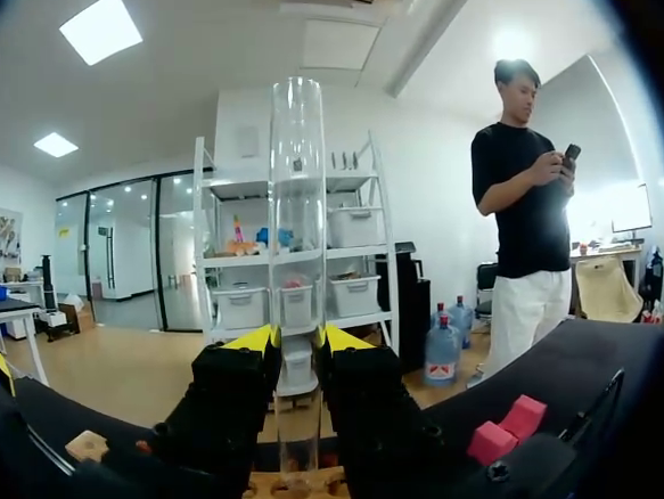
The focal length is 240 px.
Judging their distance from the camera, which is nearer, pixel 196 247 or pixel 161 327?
pixel 196 247

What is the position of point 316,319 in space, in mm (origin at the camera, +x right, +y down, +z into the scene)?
(-6, 29, 96)

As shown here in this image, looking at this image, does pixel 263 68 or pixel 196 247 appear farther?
pixel 263 68

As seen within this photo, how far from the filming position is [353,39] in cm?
129.7

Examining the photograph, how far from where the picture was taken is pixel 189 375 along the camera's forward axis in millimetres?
1603

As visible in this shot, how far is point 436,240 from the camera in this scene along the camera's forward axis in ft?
6.79

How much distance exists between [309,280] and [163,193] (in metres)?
3.70

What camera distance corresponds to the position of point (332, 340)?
9.4cm

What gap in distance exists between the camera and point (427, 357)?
1.45 meters

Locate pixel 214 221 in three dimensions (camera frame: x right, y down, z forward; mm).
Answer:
(-868, -205, 1635)

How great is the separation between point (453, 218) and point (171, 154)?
366.9cm

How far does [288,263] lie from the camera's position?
0.308 ft

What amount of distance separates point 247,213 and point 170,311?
2.29m

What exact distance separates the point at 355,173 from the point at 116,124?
275.4 centimetres

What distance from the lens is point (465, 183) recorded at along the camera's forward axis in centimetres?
214.6

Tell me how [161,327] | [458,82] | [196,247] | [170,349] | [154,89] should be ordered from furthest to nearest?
[161,327]
[170,349]
[458,82]
[154,89]
[196,247]

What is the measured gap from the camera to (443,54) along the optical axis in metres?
1.39

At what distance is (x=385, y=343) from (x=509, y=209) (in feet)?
3.97

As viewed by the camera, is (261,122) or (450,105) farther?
(450,105)

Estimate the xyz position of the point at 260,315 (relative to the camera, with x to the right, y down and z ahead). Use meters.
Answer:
(-0.398, 0.375, 1.286)

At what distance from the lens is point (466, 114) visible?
220.7 centimetres

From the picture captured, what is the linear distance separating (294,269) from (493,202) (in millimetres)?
852

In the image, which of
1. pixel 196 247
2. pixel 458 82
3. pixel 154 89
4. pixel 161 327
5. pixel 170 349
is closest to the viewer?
pixel 196 247
